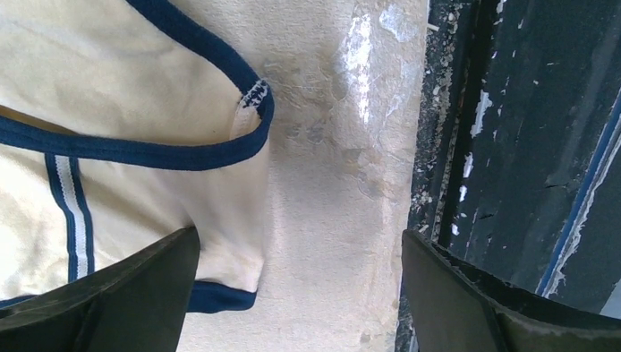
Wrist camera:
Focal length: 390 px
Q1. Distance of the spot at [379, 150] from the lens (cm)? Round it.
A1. Roughly 15 cm.

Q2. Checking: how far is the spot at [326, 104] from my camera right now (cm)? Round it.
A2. Approximately 13 cm.

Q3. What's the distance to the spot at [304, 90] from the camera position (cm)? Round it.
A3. About 13 cm from the camera.

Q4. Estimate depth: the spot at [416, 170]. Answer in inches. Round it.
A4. I'd say 6 in.

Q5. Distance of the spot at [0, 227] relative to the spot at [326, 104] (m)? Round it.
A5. Close to 0.12 m.

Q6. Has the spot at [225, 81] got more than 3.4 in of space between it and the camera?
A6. yes

